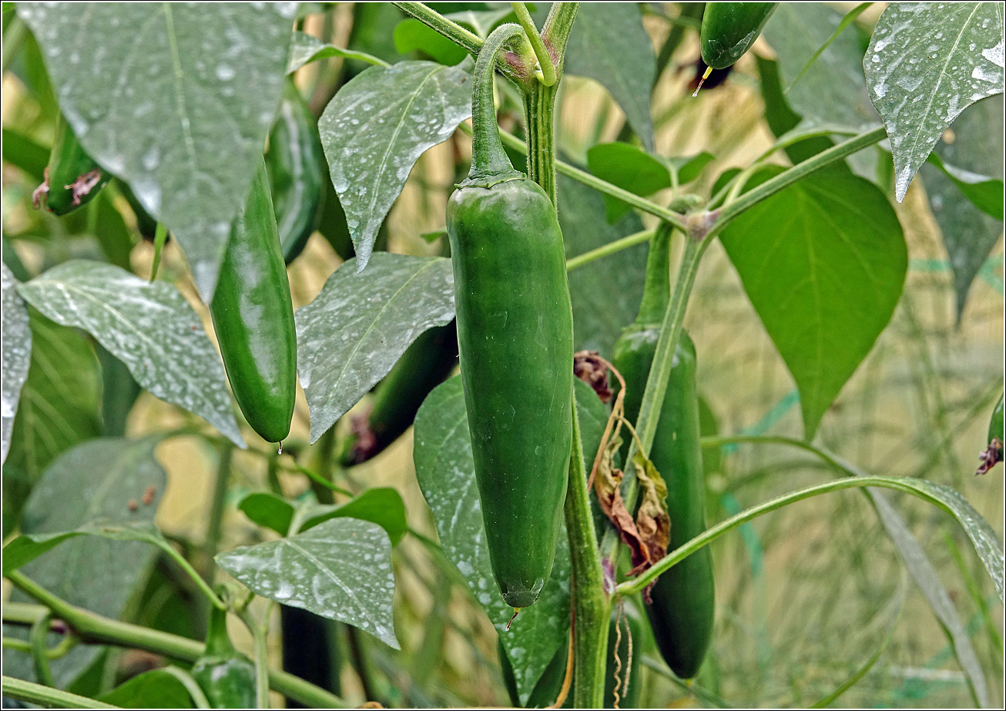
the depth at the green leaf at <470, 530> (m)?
0.364m.
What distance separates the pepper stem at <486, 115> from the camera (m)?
0.296m.
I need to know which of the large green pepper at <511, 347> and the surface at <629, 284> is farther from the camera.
The surface at <629, 284>.
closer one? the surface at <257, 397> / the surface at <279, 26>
The surface at <279, 26>.
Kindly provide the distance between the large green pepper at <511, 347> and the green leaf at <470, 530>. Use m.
0.087m.
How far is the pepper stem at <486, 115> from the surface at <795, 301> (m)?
0.222m.
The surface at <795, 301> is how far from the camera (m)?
0.490m.
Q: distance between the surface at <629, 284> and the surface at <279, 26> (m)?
0.278m.
